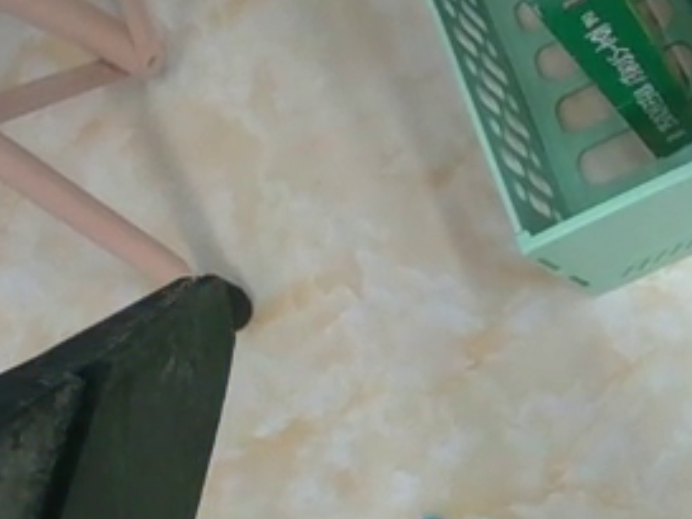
Identify the one closer to the camera: the point at (622, 208) or the point at (39, 426).
Answer: The point at (39, 426)
If I'm looking through this camera, how far away is the point at (378, 13)? (Unit: centimetres) Roughly is fine.
Answer: Approx. 47 cm
need distance the point at (57, 79) to the point at (378, 13)
(Unit: centimetres) Roughly is fine.
Answer: Approx. 13 cm
quick q: the point at (196, 368) farther from cam than the point at (596, 398)? Return a boolean.
Answer: False
how much deeper in the frame is the point at (57, 79) than the point at (688, 150)
(Unit: centimetres) Roughly is fine.
Answer: Approx. 6 cm
